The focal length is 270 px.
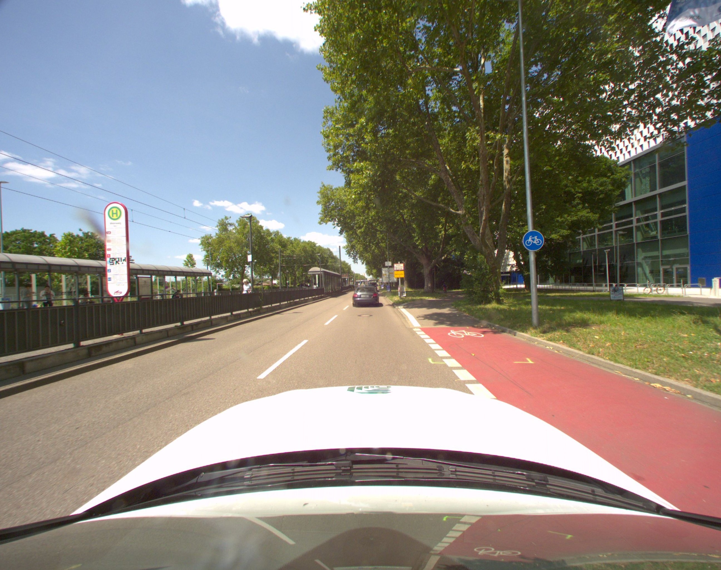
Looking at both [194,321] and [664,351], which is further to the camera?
[194,321]

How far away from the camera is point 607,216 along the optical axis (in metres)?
29.7

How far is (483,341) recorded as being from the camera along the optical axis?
7037mm

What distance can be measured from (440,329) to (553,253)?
29.2 meters

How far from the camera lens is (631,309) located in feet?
34.4

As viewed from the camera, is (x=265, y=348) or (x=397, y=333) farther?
(x=397, y=333)

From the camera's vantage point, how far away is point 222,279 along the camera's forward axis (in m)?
63.8

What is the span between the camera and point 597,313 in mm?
9205

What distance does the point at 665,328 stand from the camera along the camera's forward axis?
6.47 meters

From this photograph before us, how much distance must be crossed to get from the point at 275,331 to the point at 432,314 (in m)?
7.13

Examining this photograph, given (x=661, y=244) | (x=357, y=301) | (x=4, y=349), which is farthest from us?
(x=661, y=244)

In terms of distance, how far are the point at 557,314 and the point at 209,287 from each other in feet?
213

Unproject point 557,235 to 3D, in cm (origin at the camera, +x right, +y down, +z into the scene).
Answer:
(1877, -462, 2637)

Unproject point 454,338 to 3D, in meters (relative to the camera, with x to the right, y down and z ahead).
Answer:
(2.45, 1.49, 7.37)

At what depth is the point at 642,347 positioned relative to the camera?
5.02 m

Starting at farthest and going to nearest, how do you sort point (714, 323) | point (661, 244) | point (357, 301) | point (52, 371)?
point (661, 244) → point (357, 301) → point (714, 323) → point (52, 371)

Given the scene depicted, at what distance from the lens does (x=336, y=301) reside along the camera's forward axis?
24207 millimetres

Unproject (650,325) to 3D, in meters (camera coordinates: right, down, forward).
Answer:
(7.39, 1.07, 7.00)

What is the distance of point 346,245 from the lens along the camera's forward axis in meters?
66.4

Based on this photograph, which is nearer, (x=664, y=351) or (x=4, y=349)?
(x=4, y=349)

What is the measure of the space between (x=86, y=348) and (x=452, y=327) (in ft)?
31.3

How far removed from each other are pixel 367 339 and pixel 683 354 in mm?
6014

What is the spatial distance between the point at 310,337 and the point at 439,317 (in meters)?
6.18
